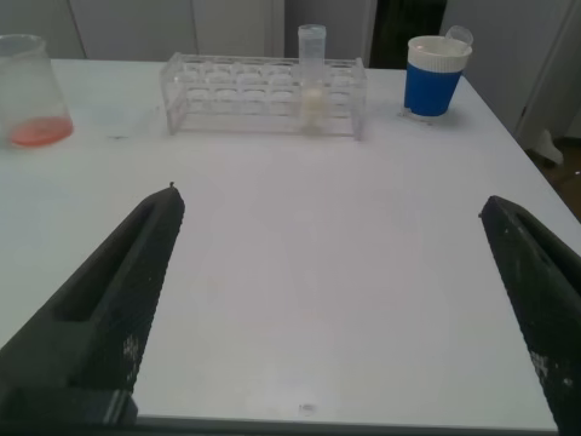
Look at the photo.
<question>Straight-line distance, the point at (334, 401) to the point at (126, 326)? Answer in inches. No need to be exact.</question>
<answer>8 inches</answer>
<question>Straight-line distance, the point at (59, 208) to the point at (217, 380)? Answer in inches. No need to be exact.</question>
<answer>10 inches</answer>
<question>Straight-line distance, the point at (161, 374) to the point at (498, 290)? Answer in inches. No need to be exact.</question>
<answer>10 inches</answer>
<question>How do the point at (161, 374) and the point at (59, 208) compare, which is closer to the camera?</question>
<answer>the point at (161, 374)</answer>
